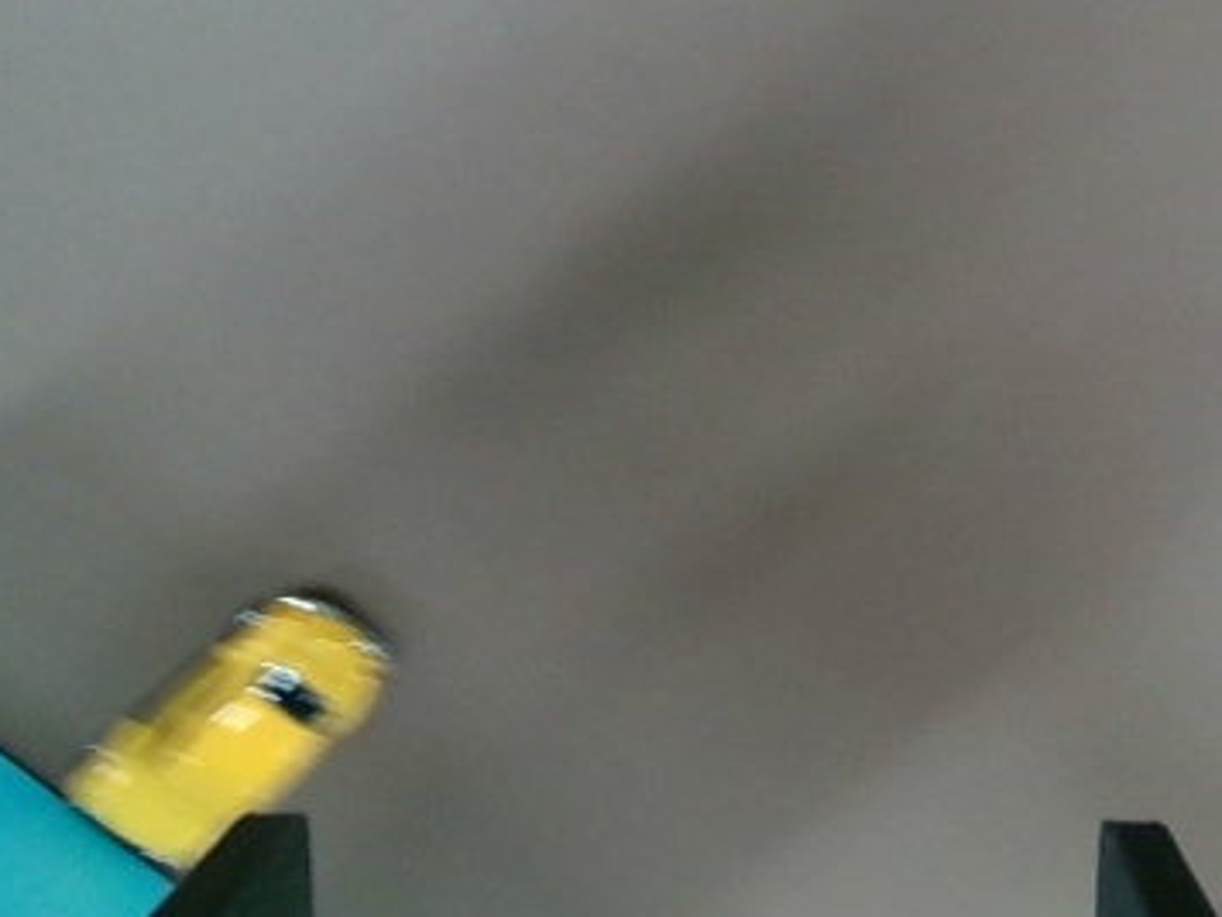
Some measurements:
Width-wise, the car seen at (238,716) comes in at 4.8 centimetres.
